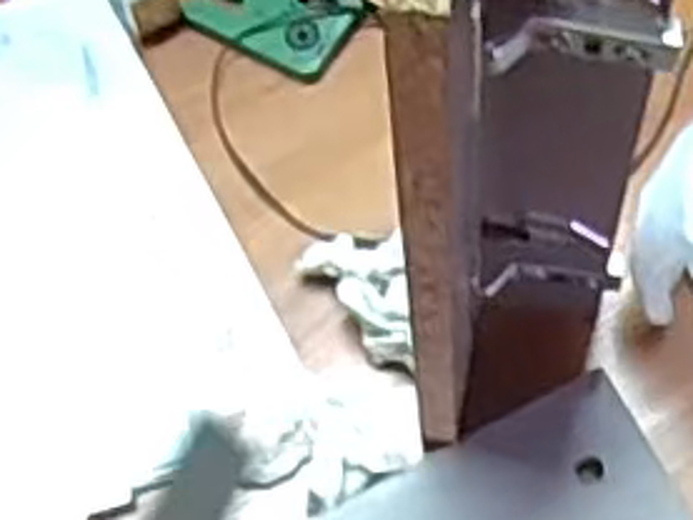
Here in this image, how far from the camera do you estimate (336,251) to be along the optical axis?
0.750m

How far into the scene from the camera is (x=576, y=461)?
2.276ft

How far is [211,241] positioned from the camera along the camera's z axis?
776 mm

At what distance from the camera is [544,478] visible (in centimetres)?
68.9

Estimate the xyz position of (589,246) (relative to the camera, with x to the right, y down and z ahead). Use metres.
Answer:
(0.114, -0.006, 0.654)

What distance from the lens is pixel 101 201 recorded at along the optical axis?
79.2 cm

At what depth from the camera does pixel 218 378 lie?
74.1 cm

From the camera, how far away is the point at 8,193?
79.7 centimetres

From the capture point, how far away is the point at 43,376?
0.753 metres

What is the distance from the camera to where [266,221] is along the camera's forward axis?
77.8 cm
